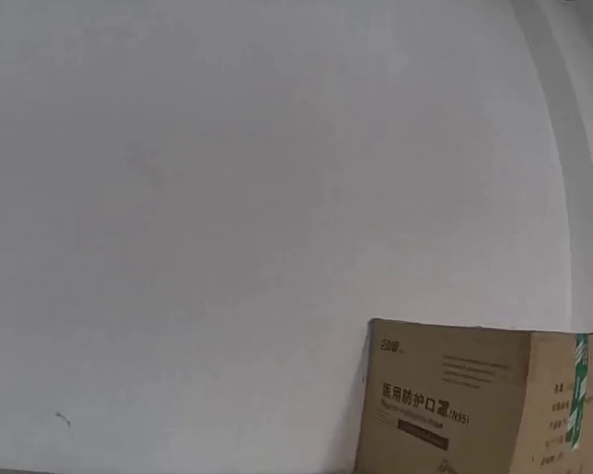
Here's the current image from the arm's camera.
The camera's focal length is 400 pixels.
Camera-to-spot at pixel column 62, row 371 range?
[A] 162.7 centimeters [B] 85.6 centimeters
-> B
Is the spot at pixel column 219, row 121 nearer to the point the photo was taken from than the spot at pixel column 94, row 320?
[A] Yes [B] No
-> B
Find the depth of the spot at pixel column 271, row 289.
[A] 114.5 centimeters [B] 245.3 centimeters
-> A
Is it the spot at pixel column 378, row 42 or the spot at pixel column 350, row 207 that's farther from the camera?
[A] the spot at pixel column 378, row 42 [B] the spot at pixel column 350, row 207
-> A
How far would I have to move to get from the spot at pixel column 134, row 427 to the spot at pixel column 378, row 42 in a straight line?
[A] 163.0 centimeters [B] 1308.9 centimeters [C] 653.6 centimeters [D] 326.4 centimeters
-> A
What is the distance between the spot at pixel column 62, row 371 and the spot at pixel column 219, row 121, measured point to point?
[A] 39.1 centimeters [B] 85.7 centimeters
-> B
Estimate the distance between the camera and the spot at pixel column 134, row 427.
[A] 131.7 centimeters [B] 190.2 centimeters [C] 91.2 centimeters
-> C
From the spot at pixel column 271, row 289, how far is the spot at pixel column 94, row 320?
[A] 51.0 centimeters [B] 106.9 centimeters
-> A
